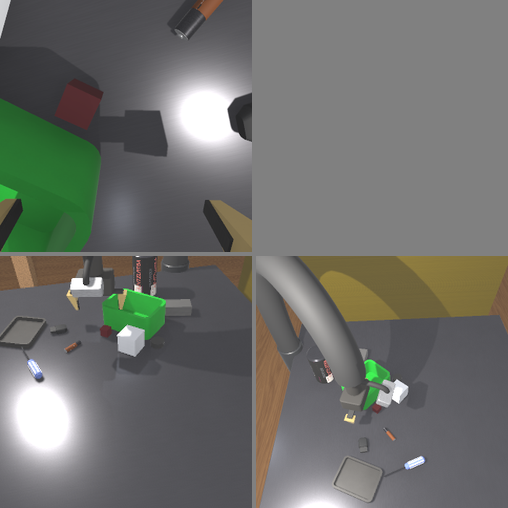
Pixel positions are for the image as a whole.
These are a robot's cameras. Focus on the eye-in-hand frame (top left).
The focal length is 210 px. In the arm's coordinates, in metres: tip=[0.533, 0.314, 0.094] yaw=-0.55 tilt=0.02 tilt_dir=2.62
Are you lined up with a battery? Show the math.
Battery: at (203, 9)
Where the gripper would land: (114, 164)
Error right in the image ≈ 0.046 m
Error up in the image ≈ 0.100 m
Image right, in the arm's axes = (cos(yaw), sin(yaw)) = (cos(-0.55), sin(-0.55)) = (0.853, -0.523)
Image up, in the arm's axes = (-sin(yaw), cos(yaw)) = (0.523, 0.853)
Move = error right · image right + error up · image up = 0.046 · (0.853, -0.523) + 0.100 · (0.523, 0.853) = (0.092, 0.061) m
Goal = tip + move = (0.533, 0.314) + (0.092, 0.061) = (0.625, 0.375) m
Distance to move = √(0.092² + 0.061²) = 0.110 m
Lined up (within 0.02 m)? 0.110 ≥ 0.02, so no
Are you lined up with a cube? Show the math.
Cube: at (79, 103)
Where the gripper would land: (114, 164)
Error right in the image ≈ -0.019 m
Error up in the image ≈ 0.050 m
Image right, in the arm's axes = (cos(yaw), sin(yaw)) = (cos(-0.55), sin(-0.55)) = (0.853, -0.523)
Image up, in the arm's axes = (-sin(yaw), cos(yaw)) = (0.523, 0.853)
Move = error right · image right + error up · image up = -0.019 · (0.853, -0.523) + 0.050 · (0.523, 0.853) = (0.010, 0.053) m
Goal = tip + move = (0.533, 0.314) + (0.010, 0.053) = (0.543, 0.367) m
Distance to move = √(0.010² + 0.053²) = 0.054 m
Lined up (within 0.02 m)? 0.054 ≥ 0.02, so no
